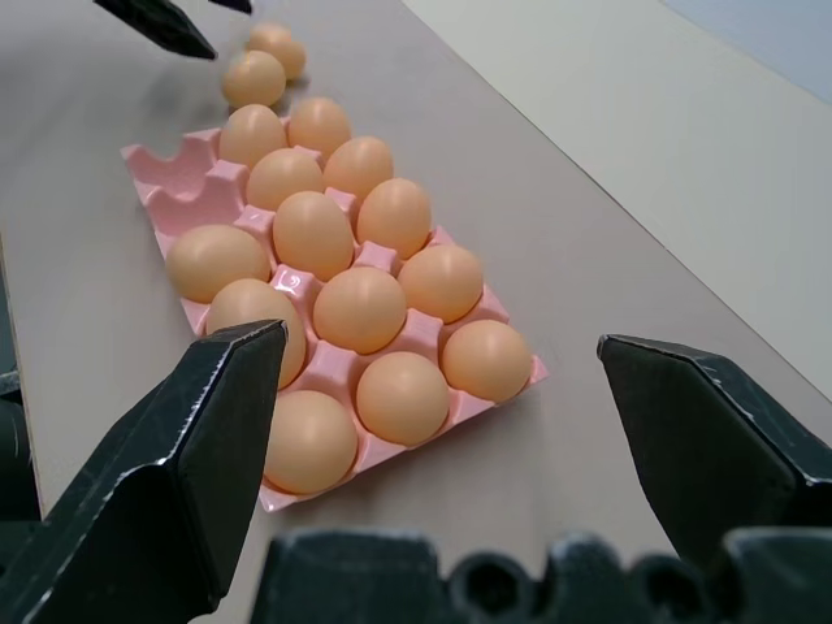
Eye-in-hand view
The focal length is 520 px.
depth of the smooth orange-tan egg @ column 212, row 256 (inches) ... 9
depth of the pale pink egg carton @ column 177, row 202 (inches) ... 11
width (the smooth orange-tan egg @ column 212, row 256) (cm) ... 4
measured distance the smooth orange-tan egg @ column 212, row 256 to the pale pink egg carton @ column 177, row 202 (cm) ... 7
